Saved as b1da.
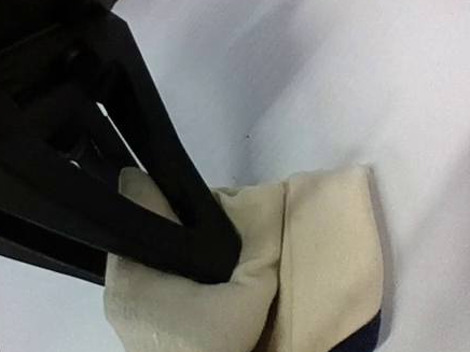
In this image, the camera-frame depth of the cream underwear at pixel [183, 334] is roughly 3.1 in.
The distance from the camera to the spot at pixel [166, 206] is 3.8 in.
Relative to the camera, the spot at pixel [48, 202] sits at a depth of 2.6 in.
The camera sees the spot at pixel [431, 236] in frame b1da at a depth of 3.5 in.
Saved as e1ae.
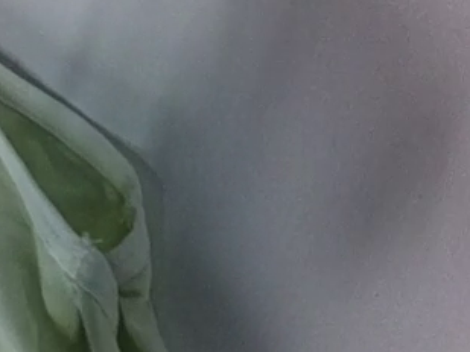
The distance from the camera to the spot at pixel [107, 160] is 4.9 in.
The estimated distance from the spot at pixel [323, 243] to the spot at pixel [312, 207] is 0.4 in.
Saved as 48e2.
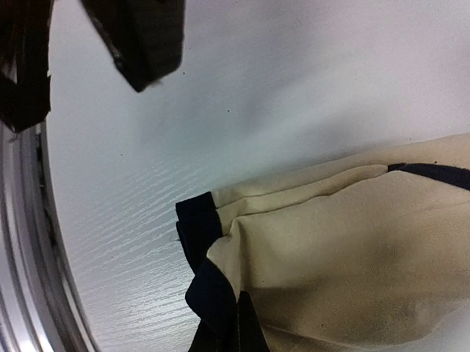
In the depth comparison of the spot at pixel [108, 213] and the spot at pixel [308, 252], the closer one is the spot at pixel [308, 252].
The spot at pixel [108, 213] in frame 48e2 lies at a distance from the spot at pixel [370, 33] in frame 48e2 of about 7.1 in.
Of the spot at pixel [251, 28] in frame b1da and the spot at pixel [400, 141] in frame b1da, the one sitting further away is the spot at pixel [251, 28] in frame b1da.
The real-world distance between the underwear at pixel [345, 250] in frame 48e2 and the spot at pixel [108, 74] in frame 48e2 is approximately 6.6 in.
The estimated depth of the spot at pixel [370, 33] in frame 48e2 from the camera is 4.6 in.
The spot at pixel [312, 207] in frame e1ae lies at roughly 4.9 in from the camera.
